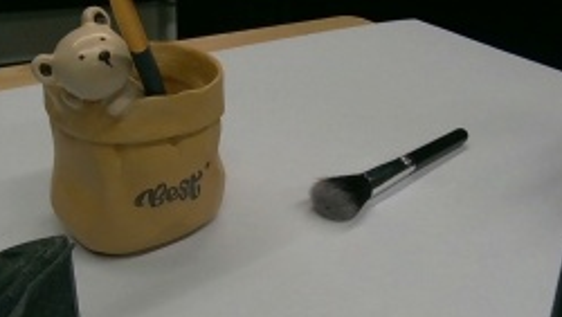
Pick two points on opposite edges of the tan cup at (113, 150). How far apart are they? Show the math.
True span ≈ 7.2 cm
Opposite edges: (56, 154), (219, 143)
Apparent span = sqrt((219 - 56)^2 + (154 - 143)^2) = 163 px
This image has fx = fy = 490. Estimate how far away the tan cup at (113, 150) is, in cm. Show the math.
Depth = focal length * true span / apparent span = 490 * 7.2 / 163 = 21.6 cm
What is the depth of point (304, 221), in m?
0.27
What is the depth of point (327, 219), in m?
0.27
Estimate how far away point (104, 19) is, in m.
0.18
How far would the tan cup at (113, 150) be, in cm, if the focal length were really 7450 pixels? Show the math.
Depth = focal length * true span / apparent span = 7450 * 7.2 / 163 = 329.1 cm
